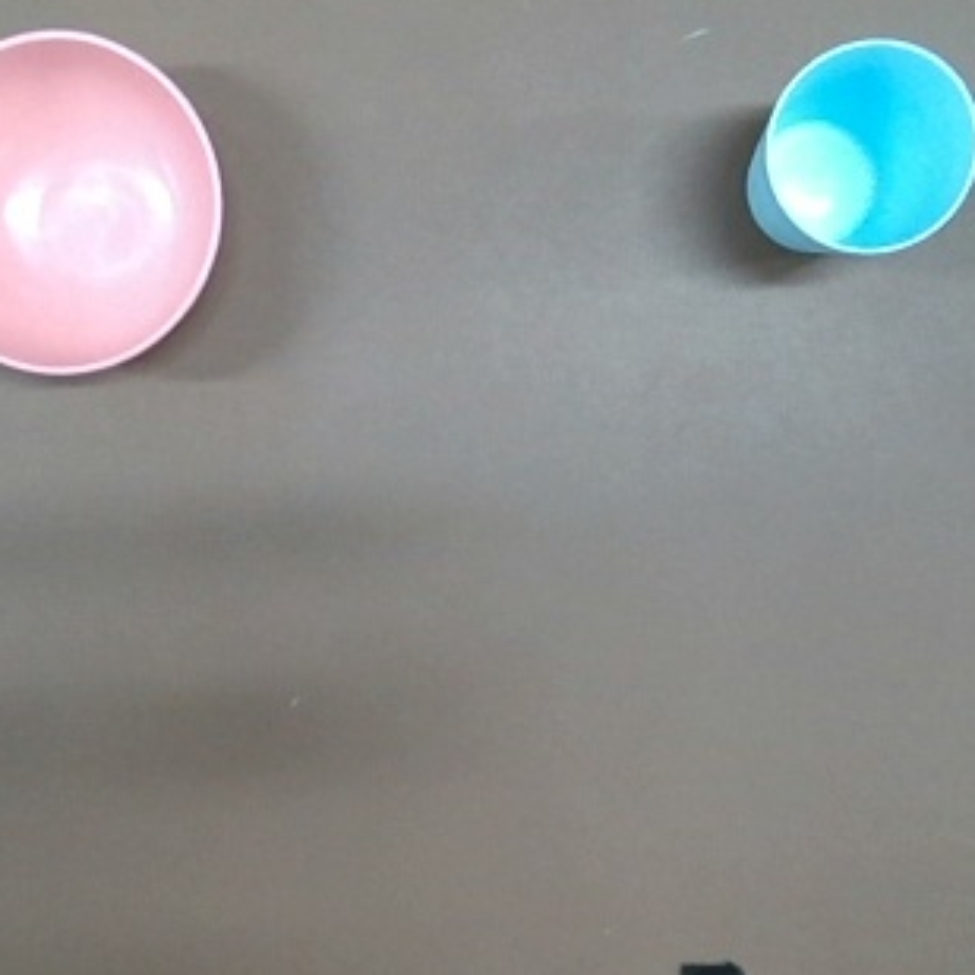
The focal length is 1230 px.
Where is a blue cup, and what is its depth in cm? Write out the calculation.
Location: (862, 168)
Edge pixels: (864, 42), (864, 254)
Span in the image = 254 − 42 = 212 px
True span ≈ 8.3 cm
Depth = focal length × true span / span in the image = 1230 × 8.3 / 212 = 48.2 cm
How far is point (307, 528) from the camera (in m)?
0.550
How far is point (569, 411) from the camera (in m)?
0.536
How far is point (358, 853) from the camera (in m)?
0.567
